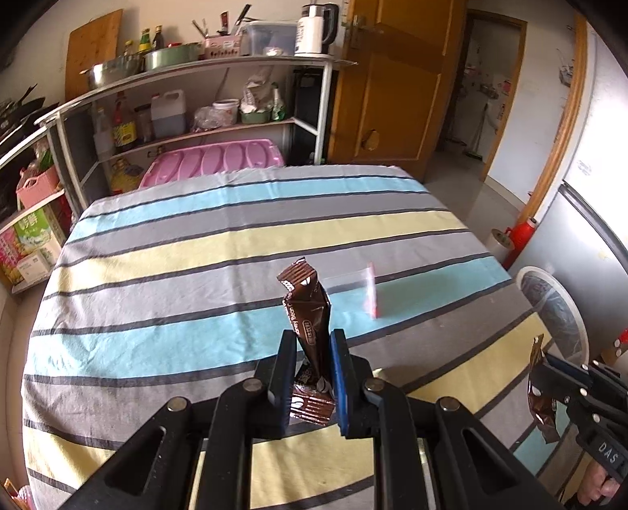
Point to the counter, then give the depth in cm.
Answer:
[174, 246], 23.7 cm

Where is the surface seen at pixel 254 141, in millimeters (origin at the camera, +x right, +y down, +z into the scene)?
(-268, -518, 1023)

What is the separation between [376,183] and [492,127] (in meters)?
3.66

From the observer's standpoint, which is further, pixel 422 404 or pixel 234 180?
pixel 234 180

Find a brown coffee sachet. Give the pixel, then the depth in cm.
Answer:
(305,310), 12.2 cm

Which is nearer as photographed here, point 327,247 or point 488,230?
point 327,247

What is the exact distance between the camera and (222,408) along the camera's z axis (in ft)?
0.20

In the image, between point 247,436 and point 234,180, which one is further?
point 234,180

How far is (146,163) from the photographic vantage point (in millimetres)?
938

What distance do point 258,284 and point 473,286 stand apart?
0.756 feet

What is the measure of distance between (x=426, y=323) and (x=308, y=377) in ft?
0.45

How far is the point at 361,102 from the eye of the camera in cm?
101.7

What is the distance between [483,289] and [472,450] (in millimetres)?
246

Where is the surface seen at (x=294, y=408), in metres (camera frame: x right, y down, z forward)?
(-0.010, 0.074, 0.103)

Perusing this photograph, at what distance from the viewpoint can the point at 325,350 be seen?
0.381ft

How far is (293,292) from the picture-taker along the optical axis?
12.7cm

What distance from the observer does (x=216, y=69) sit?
892 millimetres

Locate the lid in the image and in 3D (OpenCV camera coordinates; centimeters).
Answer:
(371,289), at (5.0, 3.0, 21.2)

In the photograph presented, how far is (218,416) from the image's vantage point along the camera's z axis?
5.8 cm

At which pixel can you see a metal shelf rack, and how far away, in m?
(323,104), 0.855 m

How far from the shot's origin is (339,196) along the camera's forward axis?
33.8 centimetres
